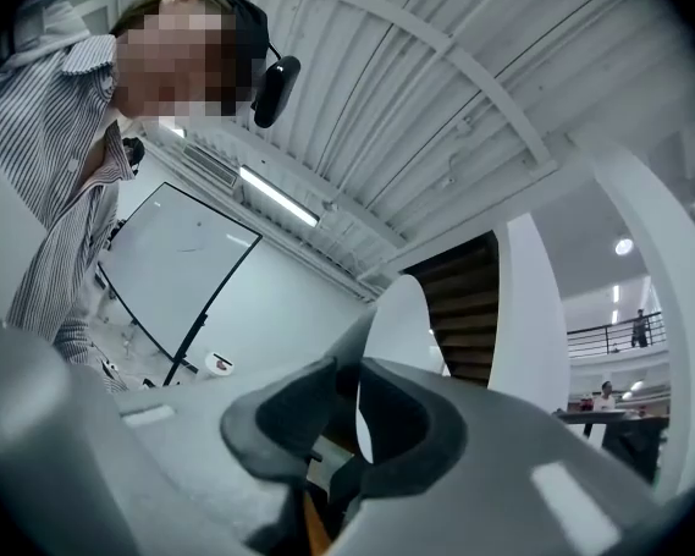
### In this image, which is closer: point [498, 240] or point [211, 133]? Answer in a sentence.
The nearer one is point [498, 240].

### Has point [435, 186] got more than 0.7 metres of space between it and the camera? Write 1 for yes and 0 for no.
1

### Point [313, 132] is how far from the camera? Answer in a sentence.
It's roughly 1.53 metres from the lens.

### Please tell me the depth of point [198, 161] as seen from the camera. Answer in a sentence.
Point [198, 161] sits about 2.34 metres away.

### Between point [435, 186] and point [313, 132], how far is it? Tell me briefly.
Roughly 1.32 metres.

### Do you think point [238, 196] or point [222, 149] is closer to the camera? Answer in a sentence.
Point [222, 149] is closest.

